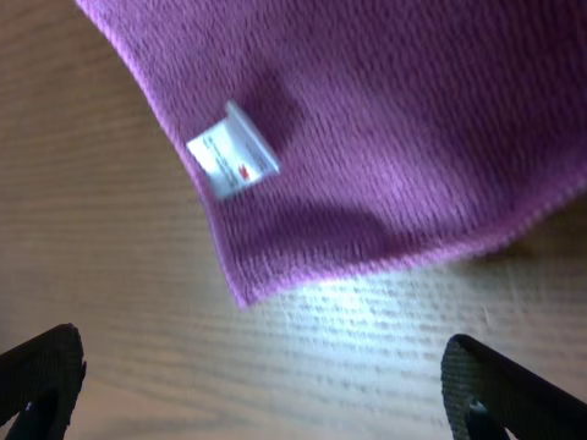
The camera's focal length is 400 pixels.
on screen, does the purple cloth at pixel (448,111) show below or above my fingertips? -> above
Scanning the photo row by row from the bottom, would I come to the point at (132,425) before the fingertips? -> yes
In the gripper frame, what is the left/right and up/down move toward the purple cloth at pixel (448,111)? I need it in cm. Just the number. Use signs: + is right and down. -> [4.5, -5.5]
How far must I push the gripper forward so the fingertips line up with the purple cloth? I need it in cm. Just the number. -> 2.4
